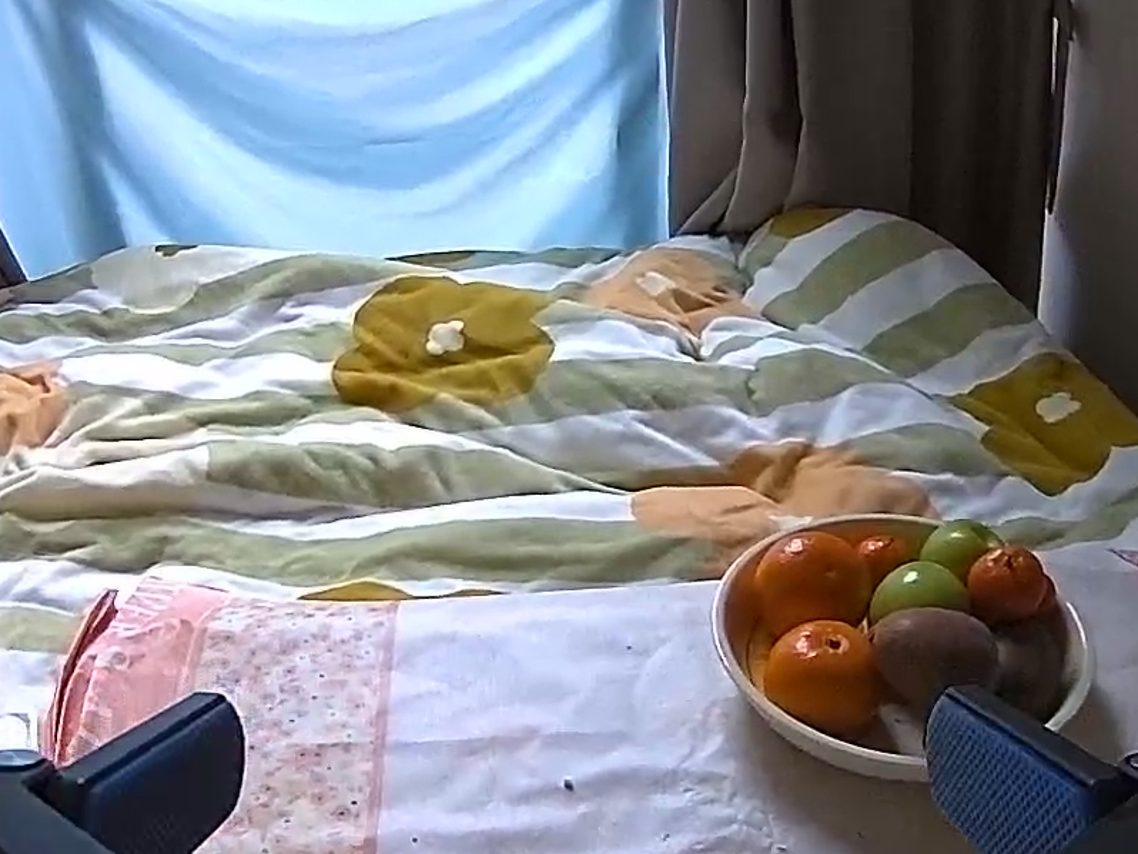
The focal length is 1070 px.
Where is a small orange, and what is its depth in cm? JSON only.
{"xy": [817, 676], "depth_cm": 48.1}
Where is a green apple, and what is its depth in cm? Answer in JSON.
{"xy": [921, 586], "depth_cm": 51.8}
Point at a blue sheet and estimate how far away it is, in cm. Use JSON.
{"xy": [414, 64], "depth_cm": 163.4}
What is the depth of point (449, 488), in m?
1.04
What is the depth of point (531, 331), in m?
1.20
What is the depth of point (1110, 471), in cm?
98.0
